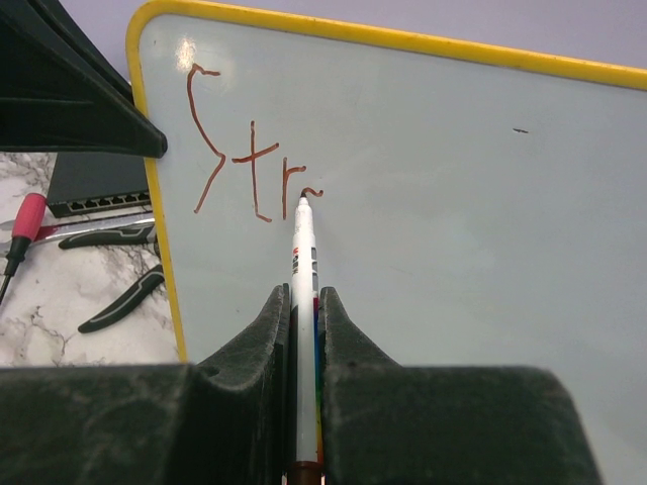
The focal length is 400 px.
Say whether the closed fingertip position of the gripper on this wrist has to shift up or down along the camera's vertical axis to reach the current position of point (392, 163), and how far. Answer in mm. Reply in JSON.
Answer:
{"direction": "up", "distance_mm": 58}

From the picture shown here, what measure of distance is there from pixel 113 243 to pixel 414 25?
1.556 ft

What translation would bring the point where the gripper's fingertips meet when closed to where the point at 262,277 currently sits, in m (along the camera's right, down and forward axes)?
(-0.033, 0.000, 0.091)

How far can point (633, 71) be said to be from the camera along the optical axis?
0.14 metres

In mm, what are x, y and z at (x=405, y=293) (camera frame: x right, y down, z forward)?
(45, 27, 225)

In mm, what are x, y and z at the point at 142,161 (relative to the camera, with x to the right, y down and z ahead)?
(-226, -103, 482)

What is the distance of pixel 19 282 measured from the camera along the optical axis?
0.40 metres

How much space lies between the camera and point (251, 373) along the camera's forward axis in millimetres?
73

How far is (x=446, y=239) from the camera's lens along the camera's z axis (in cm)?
20.1

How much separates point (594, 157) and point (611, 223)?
0.04 meters

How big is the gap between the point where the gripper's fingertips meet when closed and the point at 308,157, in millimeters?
75

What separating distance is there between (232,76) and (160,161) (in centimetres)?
6.4

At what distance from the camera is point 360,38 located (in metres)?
0.16

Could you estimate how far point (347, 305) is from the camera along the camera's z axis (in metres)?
0.24

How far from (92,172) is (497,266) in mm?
462

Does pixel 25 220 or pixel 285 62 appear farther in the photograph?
pixel 25 220

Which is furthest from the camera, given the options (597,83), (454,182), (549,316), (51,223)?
(51,223)

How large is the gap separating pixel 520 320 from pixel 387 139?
0.13 m

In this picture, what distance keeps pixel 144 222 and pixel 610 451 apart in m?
0.46

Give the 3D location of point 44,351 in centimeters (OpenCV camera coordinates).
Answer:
(-25.5, 9.5, 35.4)

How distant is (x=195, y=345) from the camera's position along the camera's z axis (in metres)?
0.29

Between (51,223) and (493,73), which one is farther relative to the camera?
(51,223)

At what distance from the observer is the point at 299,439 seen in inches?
3.65

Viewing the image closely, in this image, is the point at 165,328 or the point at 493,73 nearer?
the point at 493,73

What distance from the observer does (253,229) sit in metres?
0.22

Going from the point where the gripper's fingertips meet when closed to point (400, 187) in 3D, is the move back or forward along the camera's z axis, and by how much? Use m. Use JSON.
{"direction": "forward", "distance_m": 0.041}

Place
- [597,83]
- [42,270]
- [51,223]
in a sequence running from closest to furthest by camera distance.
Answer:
[597,83], [42,270], [51,223]
